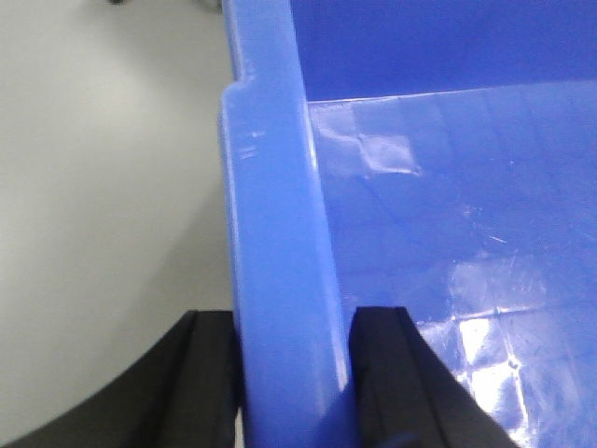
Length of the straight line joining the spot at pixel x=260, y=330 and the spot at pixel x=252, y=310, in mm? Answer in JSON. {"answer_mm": 4}
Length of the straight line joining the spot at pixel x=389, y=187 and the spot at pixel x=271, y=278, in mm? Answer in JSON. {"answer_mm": 212}
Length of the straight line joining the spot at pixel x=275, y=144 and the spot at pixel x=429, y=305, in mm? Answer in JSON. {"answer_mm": 195}
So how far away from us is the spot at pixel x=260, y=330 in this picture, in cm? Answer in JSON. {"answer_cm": 8.6}
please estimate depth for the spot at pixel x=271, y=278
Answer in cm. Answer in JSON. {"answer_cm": 8.9}
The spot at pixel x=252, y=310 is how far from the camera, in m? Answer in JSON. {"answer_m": 0.087}
